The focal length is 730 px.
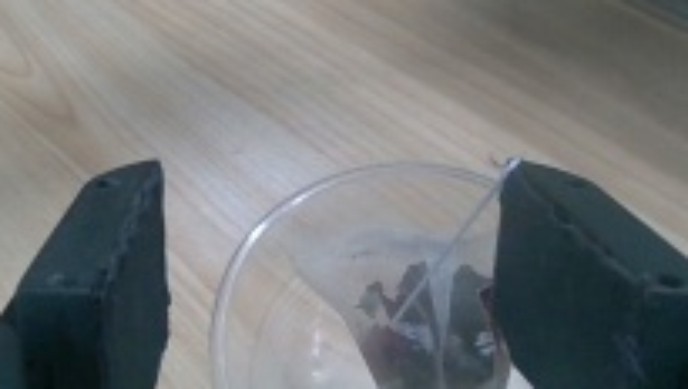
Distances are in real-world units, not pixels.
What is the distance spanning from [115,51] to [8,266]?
11.3 centimetres

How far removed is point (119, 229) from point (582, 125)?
23.0 centimetres

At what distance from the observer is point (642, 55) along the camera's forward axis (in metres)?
0.30

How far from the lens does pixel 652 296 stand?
0.234 ft

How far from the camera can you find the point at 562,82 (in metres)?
0.29

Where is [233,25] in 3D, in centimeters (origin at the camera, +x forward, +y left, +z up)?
(32.4, 5.0, 7.6)

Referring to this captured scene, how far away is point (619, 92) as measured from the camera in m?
0.29

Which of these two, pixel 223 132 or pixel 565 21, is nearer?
pixel 223 132

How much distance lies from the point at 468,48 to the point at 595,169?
7.5 centimetres

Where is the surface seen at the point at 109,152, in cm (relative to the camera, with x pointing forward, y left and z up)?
(28.0, 9.3, 1.7)

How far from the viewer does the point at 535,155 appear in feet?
0.89

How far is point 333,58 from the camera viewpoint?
30.6 centimetres

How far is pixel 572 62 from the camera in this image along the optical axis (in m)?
0.30

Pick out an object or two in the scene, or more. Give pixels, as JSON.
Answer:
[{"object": "pyramid tea bag", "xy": [431, 360]}, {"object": "clear plastic cup", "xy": [266, 259]}]

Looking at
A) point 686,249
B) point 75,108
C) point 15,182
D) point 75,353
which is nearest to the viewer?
point 75,353

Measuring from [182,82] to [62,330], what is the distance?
0.24 m

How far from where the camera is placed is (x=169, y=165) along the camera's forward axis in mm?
274

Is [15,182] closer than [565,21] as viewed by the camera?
Yes
